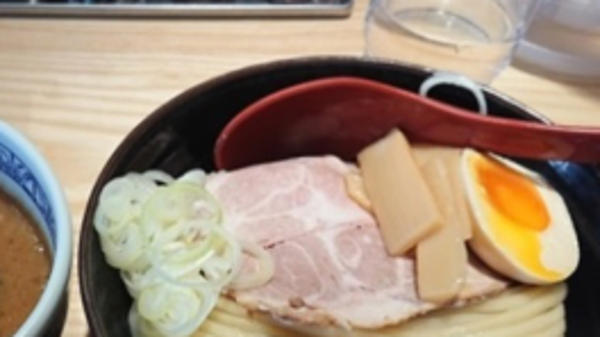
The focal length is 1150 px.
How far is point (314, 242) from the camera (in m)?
0.40
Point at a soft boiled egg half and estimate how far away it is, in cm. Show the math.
Location: (517, 222)
Edge pixels: (464, 151), (562, 278)
Apparent span = sqrt((562 - 464)^2 + (278 - 151)^2) = 160 px
True span: about 5.5 cm
Depth = focal length * true span / apparent span = 1150 * 5.5 / 160 = 39.5 cm
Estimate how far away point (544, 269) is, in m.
0.39
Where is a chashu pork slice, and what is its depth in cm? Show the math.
Location: (323, 249)
Edge pixels: (207, 181), (462, 303)
Apparent span = sqrt((462 - 207)^2 + (303 - 181)^2) = 283 px
True span: about 9.8 cm
Depth = focal length * true span / apparent span = 1150 * 9.8 / 283 = 39.8 cm
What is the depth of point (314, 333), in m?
0.38
